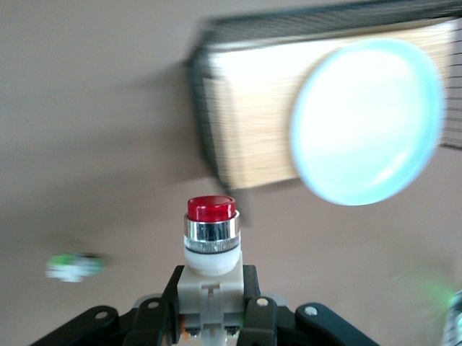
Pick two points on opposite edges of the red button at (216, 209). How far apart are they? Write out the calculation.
Physical size ≈ 2.3 cm
Edge pixels: (188, 209), (234, 209)
Size in pixels = 234 - 188 = 46 px
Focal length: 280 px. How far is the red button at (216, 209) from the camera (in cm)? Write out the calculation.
Depth = focal length × physical size / size in pixels = 280 × 2.3 / 46 = 14.0 cm
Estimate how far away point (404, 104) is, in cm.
32.5
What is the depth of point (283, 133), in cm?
30.9
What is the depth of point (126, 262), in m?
0.490
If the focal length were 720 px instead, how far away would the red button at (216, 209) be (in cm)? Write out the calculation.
Depth = focal length × physical size / size in pixels = 720 × 2.3 / 46 = 36.0 cm
